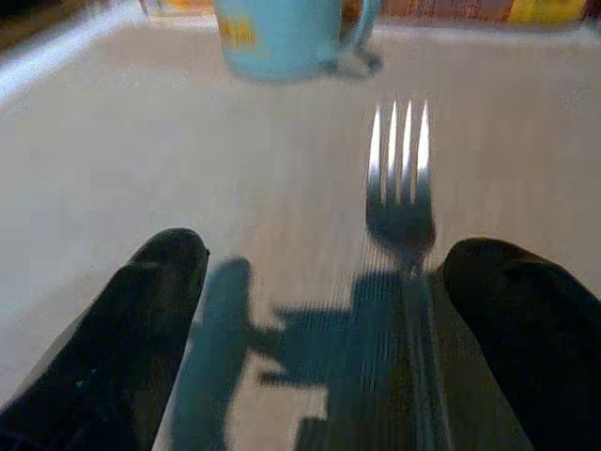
distance the mug at (283, 38) and the silver fork at (403, 179)
Use centimetres. Digits only. 10.0
From where this photo was taken, how far away is the mug at (283, 38)? Use centimetres. Digits only. 19.5
Distance of point (303, 267) relative to point (192, 233)? Use centimetres. Digits only. 4.3
Say the depth of point (507, 72). Use centimetres. Digits only. 23.1
Depth of the silver fork at (403, 179) from the viewer? Use centimetres. Digits only. 15.7
Okay, point (22, 65) versus point (125, 128): which one's closer to the camera? point (125, 128)
